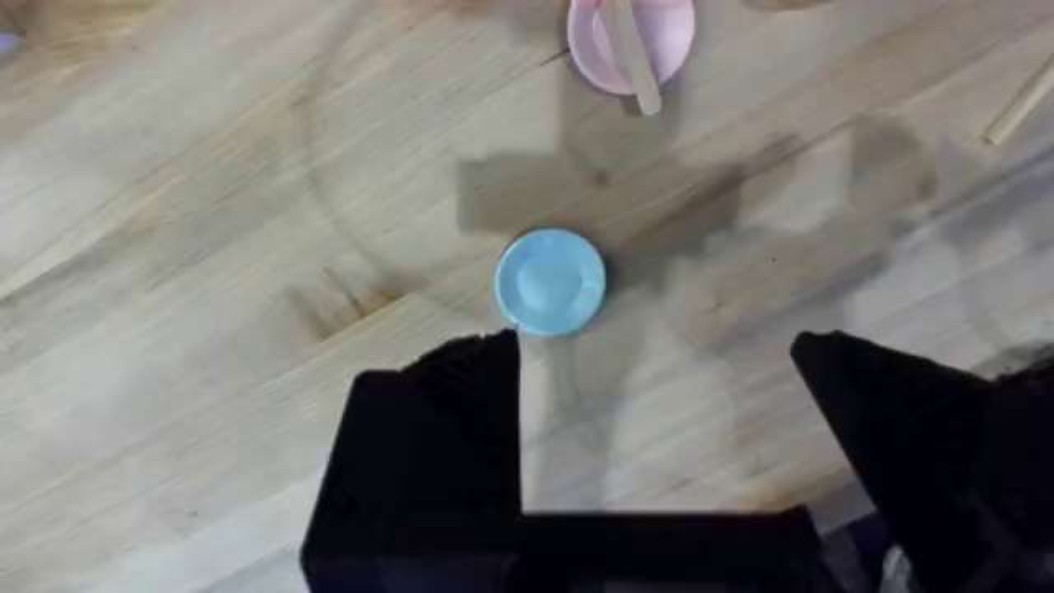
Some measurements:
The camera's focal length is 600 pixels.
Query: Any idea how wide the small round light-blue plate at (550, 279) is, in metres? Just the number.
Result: 0.079
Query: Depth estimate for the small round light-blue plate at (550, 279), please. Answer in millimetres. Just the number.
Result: 432
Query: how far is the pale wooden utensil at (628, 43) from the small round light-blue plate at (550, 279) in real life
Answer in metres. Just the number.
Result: 0.162
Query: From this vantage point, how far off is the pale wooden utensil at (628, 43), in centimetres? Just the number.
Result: 37.4
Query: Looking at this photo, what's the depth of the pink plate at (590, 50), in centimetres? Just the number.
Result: 38.1
